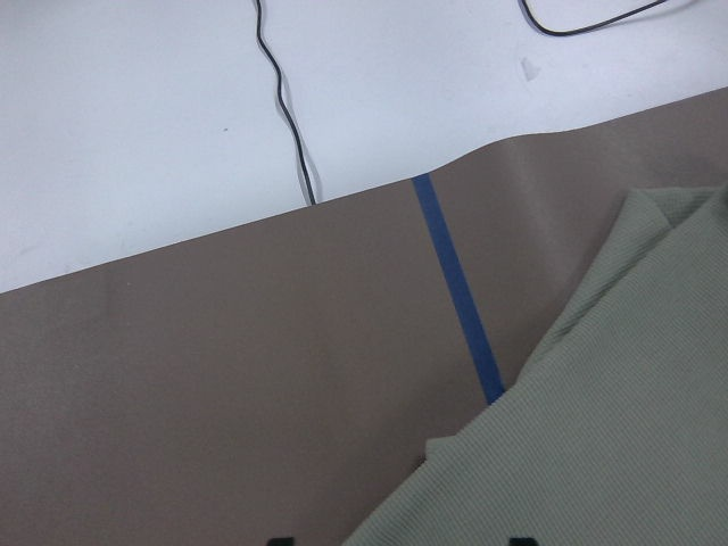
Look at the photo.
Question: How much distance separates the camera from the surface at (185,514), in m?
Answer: 0.257 metres.

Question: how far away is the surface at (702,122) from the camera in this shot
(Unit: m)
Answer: 0.300 metres.

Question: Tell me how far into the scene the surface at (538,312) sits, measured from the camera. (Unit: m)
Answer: 0.272 metres.

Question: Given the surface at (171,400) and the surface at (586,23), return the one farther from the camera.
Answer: The surface at (586,23).

